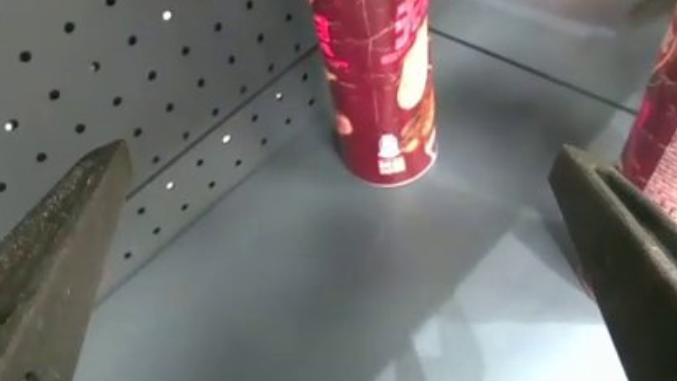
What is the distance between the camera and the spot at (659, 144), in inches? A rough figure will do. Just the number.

9

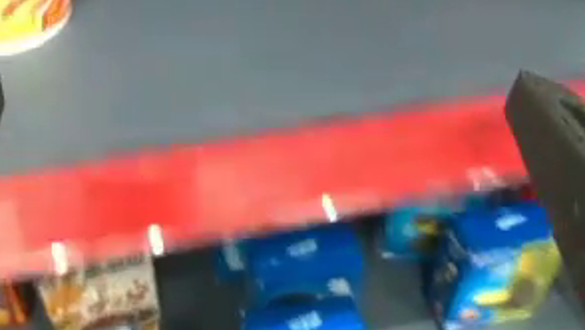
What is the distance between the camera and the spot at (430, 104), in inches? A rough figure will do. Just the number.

12

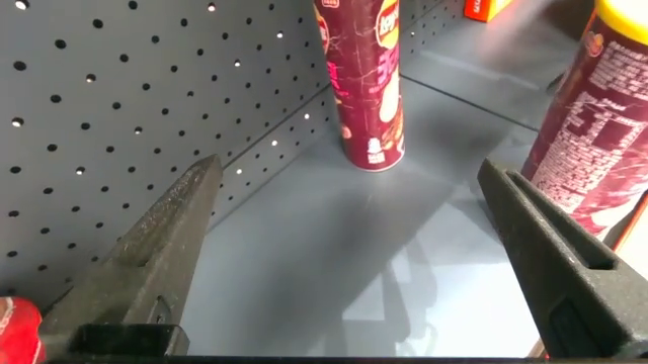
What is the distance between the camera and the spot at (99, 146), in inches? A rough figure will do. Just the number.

10

